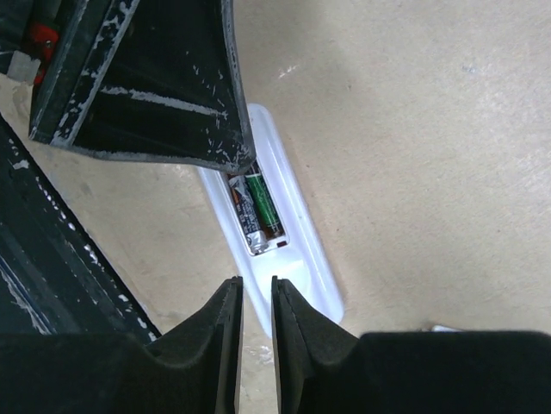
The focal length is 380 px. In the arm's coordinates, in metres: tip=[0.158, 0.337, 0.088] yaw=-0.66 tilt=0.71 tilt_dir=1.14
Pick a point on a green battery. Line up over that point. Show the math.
Green battery: at (262, 202)
Going straight down, the gripper lands at: (278, 248)
Error right in the picture ~ -0.009 m
Error up in the picture ~ 0.025 m
Picture right, in the arm's axes = (cos(yaw), sin(yaw)) = (cos(-0.66), sin(-0.66)) = (0.790, -0.613)
Picture up, in the arm's axes = (-sin(yaw), cos(yaw)) = (0.613, 0.790)
Move = error right * picture right + error up * picture up = -0.009 * (0.790, -0.613) + 0.025 * (0.613, 0.790) = (0.008, 0.025) m
New position = tip + move = (0.158, 0.337) + (0.008, 0.025) = (0.166, 0.362) m
Distance to move = sqrt(0.008**2 + 0.025**2) = 0.026 m
Lined up already (within 0.02 m)? 0.026 >= 0.02, so no
